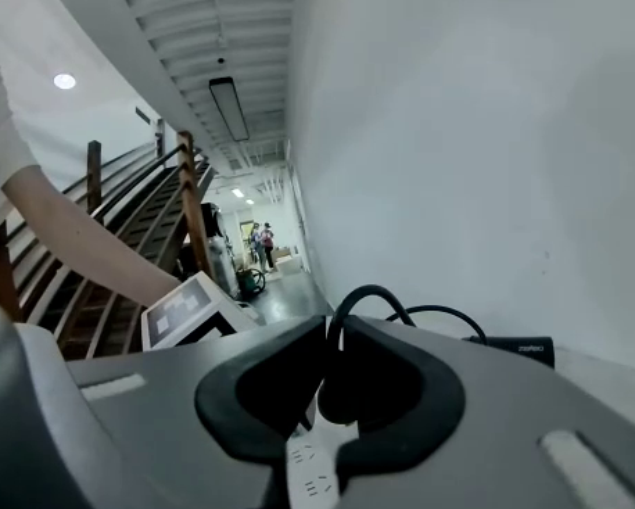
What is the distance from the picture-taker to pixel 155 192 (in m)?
1.420

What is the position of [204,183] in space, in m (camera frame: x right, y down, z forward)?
(-1.791, -1.047, 2.966)

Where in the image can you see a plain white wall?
(526, 115)

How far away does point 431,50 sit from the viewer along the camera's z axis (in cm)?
23.3

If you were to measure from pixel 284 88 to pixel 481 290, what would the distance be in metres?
2.572

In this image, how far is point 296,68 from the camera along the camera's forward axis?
120.9 centimetres

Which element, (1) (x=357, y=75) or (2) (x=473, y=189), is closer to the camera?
(2) (x=473, y=189)

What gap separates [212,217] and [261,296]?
1.637m

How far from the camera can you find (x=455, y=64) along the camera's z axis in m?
0.209

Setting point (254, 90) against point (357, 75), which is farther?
point (254, 90)

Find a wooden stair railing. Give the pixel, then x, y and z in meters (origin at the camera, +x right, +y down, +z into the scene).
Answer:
(179, 212), at (-1.513, -0.402, 2.058)

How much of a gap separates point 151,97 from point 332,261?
2.155 meters

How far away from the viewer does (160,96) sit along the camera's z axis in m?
1.304

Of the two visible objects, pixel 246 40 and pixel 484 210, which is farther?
pixel 246 40

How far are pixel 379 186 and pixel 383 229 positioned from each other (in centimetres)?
14.5

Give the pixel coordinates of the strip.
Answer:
[311, 476]

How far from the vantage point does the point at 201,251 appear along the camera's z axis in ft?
7.140

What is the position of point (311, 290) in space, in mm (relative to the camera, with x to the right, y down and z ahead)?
(-108, 618, 3630)

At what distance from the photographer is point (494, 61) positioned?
0.152m

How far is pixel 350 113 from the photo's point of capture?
0.632m

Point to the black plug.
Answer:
(334, 384)
